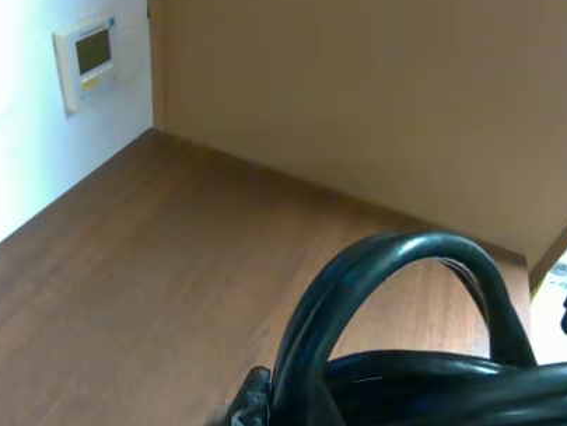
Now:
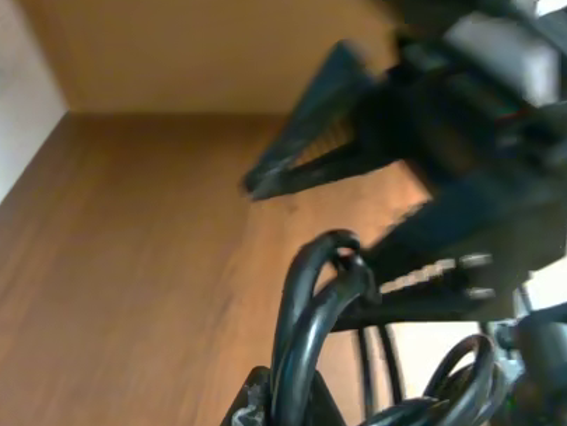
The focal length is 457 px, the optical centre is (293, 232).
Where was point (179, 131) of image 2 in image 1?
[251, 179]
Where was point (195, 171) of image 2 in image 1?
[255, 222]
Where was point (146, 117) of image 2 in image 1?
[224, 155]
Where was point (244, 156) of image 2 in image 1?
[304, 223]
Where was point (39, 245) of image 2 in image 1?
[91, 243]
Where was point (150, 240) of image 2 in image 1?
[195, 274]
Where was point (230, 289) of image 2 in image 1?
[257, 350]
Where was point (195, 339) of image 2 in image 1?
[209, 389]
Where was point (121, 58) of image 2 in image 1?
[223, 98]
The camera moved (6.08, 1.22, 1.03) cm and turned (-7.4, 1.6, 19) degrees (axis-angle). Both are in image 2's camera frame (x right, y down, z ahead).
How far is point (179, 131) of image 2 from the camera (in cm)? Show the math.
Same point in image 1: (251, 179)
Lens distortion: small
Without the rotation = (251, 179) rotated by (7.4, -1.6, -19) degrees = (212, 138)
Shift in x = 212 − 179 = 33 px
Pixels from centre = 212 − 293 = -81 px
Depth = (focal length × move right − pixels from centre × move ahead) ÷ shift = (457 × 6.08 − (-81) × 1.03) ÷ 33 = (2778.56 − (-83.43)) ÷ 33 = 2861.99 ÷ 33 = 86.7 cm
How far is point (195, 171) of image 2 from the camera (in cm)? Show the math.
Same point in image 1: (255, 222)
Lens distortion: small
Without the rotation = (255, 222) rotated by (7.4, -1.6, -19) degrees = (231, 179)
Shift in x = 231 − 195 = 36 px
Pixels from centre = 231 − 293 = -62 px
Depth = (focal length × move right − pixels from centre × move ahead) ÷ shift = (457 × 6.08 − (-62) × 1.03) ÷ 36 = (2778.56 − (-63.86)) ÷ 36 = 2842.42 ÷ 36 = 79.0 cm
